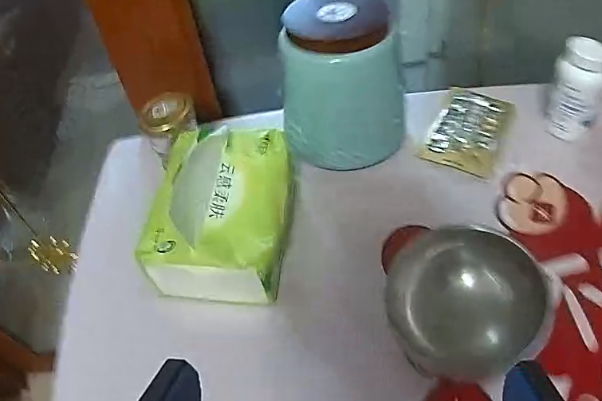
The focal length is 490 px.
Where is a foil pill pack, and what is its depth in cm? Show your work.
Location: (466, 131)
Endpoints: (435, 121), (502, 143)
Apparent size = √((502 - 435)² + (143 - 121)²) = 71 px
Physical size ≈ 7.2 cm
Distance from the camera = focal length × physical size / apparent size = 490 × 7.2 / 71 = 49.7 cm
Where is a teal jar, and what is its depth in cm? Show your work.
Location: (342, 96)
Endpoints: (283, 84), (402, 76)
Apparent size = √((402 - 283)² + (84 - 76)²) = 119 px
Physical size ≈ 10.0 cm
Distance from the camera = focal length × physical size / apparent size = 490 × 10.0 / 119 = 41.2 cm
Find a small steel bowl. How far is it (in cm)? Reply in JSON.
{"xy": [466, 303], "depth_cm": 33.6}
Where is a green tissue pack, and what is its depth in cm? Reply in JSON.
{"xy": [218, 215], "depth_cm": 36.1}
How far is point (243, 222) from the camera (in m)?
0.361
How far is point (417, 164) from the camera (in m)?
0.458
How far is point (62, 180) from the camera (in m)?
0.632
